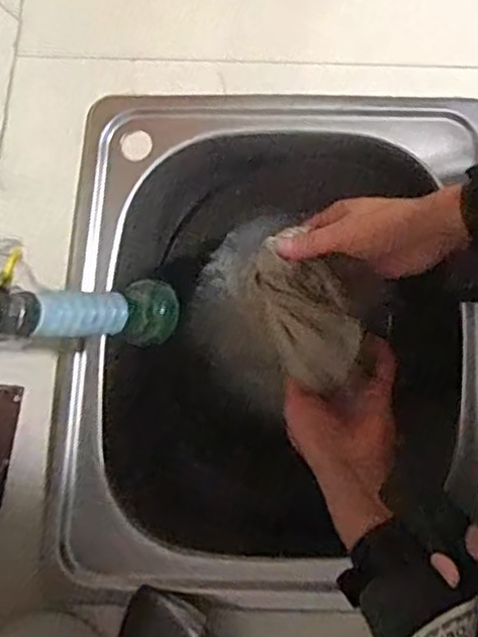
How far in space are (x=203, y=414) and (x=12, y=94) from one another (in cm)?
39.3

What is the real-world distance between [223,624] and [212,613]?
1.3 centimetres

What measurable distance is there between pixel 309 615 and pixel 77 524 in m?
0.223

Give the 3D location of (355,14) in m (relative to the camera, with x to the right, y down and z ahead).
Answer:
(0.116, -0.311, 0.629)

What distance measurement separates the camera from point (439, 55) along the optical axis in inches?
24.03

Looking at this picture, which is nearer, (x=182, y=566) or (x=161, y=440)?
(x=182, y=566)

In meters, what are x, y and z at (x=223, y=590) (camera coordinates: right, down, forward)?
(-0.006, 0.230, 0.642)

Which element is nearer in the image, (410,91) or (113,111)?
(410,91)

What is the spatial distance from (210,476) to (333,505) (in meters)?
0.228

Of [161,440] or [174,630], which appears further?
[161,440]

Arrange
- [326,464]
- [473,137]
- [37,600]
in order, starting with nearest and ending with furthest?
[326,464] < [473,137] < [37,600]

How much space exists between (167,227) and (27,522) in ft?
0.996

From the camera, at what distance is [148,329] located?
0.502 meters

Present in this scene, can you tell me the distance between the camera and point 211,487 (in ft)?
2.289

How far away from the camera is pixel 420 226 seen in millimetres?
475

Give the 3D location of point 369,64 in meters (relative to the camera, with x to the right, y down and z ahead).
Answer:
(0.129, -0.256, 0.623)

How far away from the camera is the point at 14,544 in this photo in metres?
0.681

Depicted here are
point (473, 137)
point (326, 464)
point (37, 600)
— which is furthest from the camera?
point (37, 600)

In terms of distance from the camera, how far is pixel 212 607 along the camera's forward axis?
64.0 centimetres

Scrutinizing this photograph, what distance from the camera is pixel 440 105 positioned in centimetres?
60.7

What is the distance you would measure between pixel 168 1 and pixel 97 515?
0.510m

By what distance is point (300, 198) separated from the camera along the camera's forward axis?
2.456 feet

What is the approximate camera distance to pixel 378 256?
49.2 cm
